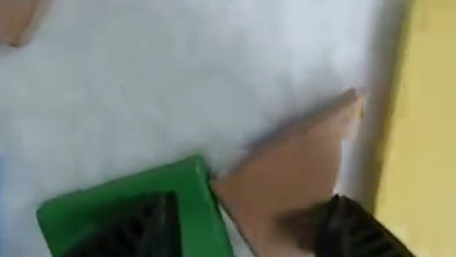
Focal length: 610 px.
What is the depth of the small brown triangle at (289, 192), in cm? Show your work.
Actual span: about 2.0 cm
Edge pixels: (225, 172), (324, 203)
Span in pixels = sqrt((324 - 225)^2 + (203 - 172)^2) = 104 px
Depth = focal length * actual span / span in pixels = 610 * 2.0 / 104 = 11.7 cm
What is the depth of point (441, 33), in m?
0.110
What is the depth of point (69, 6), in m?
0.119
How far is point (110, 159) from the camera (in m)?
0.125
